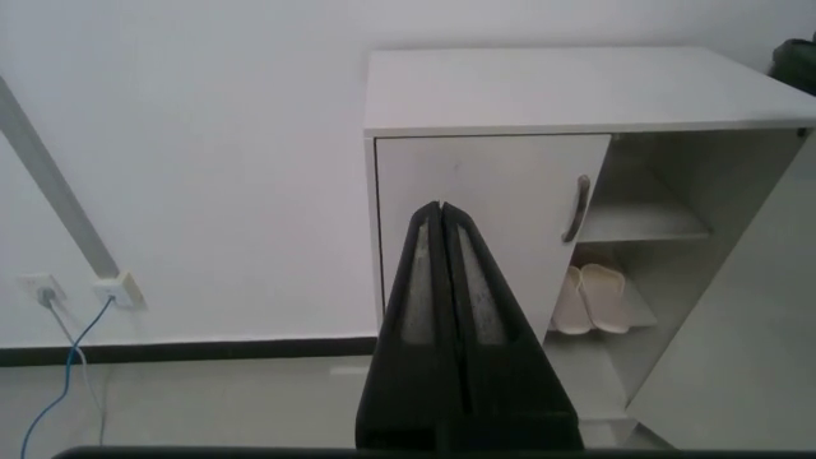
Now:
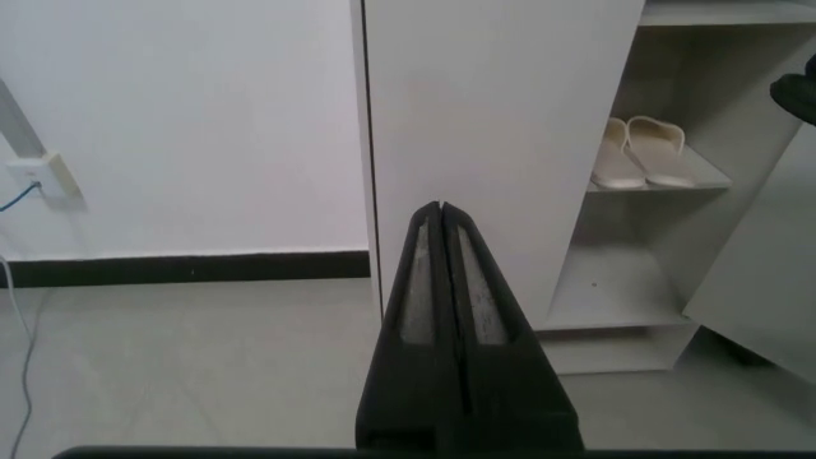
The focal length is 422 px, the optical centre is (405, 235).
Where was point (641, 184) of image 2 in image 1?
[586, 331]
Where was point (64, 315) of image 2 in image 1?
[127, 389]
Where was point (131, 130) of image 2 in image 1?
[189, 259]
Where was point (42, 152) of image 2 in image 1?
[117, 273]
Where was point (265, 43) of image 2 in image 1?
[299, 204]
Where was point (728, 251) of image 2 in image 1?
[651, 377]
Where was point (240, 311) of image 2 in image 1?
[271, 386]
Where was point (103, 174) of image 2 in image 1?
[163, 286]
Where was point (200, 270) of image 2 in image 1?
[237, 351]
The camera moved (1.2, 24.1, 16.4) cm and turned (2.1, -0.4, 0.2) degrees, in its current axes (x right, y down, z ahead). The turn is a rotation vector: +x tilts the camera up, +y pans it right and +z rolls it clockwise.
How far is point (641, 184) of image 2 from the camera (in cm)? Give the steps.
In image 1: (586, 331)
Lens distortion: small
With the camera's turn undone = (586, 331) rotated by (-2.1, 0.4, -0.2) degrees = (592, 347)
Shift in y = 347 − 184 = 163 px
Pixels from centre = 347 − 235 = 112 px
Depth = (focal length × move down − pixels from centre × move ahead) / shift = (422 × 24.1 − 112 × 16.4) / 163 = (10170.2 − 1836.8) / 163 = 8333.4 / 163 = 51.1 cm
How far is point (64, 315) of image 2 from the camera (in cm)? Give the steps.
In image 1: (127, 389)
Lens distortion: small
With the camera's turn undone = (127, 389) rotated by (-2.1, 0.4, -0.2) degrees = (128, 407)
Shift in y = 407 − 315 = 92 px
Pixels from centre = 407 − 235 = 172 px
Depth = (focal length × move down − pixels from centre × move ahead) / shift = (422 × 24.1 − 172 × 16.4) / 92 = (10170.2 − 2820.8) / 92 = 7349.4 / 92 = 79.9 cm
